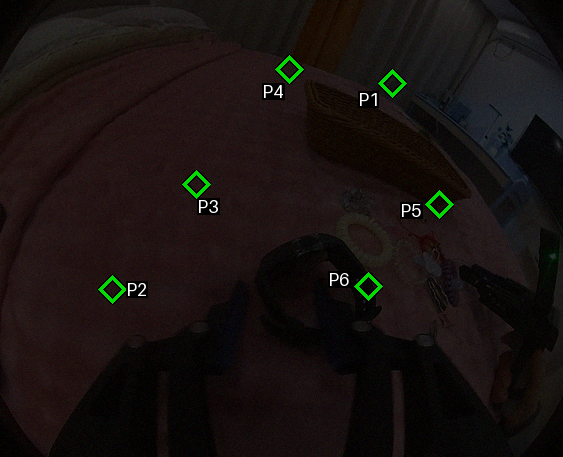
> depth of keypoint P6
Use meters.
Around 0.123 m.
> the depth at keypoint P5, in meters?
Around 0.277 m.
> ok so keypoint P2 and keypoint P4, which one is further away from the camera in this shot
Keypoint P4.
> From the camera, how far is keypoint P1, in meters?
Around 1.542 m.
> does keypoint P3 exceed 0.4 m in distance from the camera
Nope.
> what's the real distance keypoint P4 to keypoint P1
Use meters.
Around 1.590 m.
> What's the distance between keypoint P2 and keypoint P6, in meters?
Around 0.152 m.
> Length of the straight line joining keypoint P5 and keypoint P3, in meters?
Around 0.341 m.
